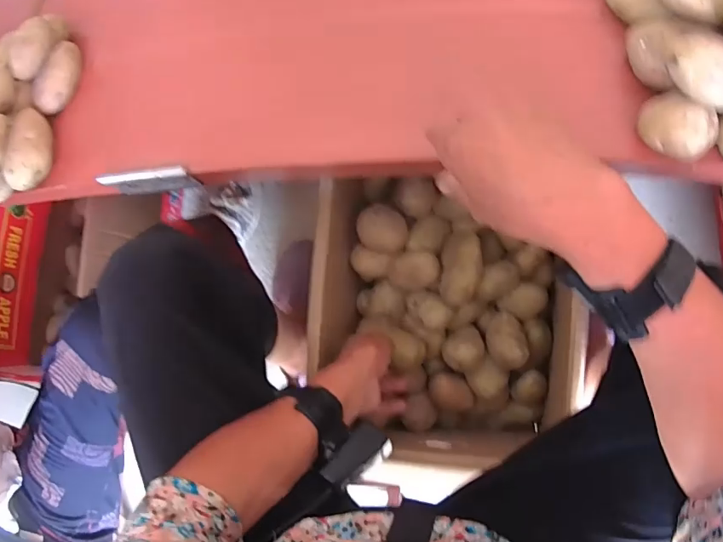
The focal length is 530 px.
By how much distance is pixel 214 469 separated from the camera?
0.35 meters

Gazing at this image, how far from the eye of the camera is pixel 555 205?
0.830 ft

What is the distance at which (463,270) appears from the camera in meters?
0.58

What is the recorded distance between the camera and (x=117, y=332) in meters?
0.39

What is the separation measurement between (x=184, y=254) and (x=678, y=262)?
0.37 metres

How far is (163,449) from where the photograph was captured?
0.40 metres

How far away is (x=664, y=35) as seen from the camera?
33.4 cm

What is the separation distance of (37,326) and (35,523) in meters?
0.43

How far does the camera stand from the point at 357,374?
0.47 m

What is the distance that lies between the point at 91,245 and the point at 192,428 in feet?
1.17

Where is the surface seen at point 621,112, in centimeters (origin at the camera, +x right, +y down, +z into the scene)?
(22.1, -13.7, 39.5)

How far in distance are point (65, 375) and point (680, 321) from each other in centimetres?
52.4

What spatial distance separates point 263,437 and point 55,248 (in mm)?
709

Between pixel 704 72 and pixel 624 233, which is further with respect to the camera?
pixel 704 72

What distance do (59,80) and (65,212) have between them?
0.47 metres

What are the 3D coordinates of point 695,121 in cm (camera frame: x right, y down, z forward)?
(24.4, -11.1, 31.7)

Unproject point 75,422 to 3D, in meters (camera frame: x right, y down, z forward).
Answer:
(-0.301, 0.158, 0.477)

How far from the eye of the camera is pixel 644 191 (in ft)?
2.43

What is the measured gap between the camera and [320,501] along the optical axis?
0.41 m
